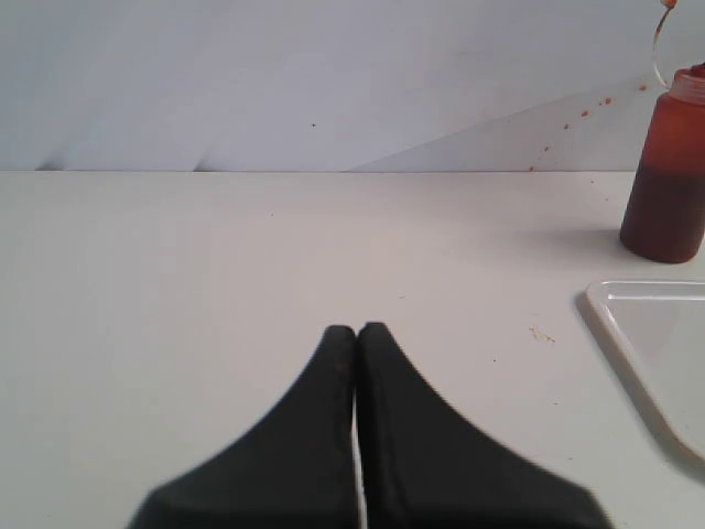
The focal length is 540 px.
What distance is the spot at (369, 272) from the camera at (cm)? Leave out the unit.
49.3
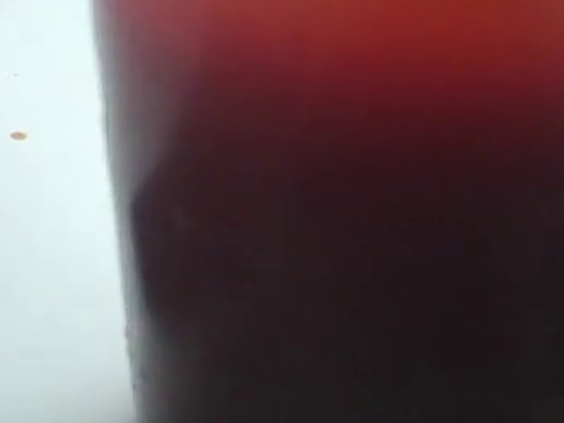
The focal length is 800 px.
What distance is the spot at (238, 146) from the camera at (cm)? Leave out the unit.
6.4
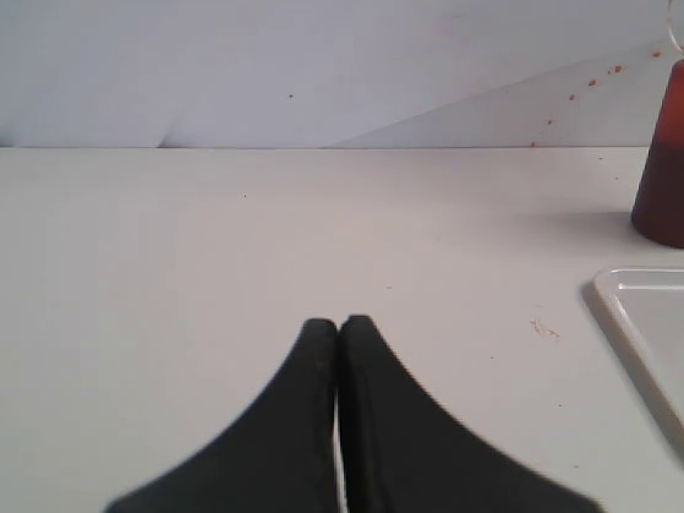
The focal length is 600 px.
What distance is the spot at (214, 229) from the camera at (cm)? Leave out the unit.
53.2
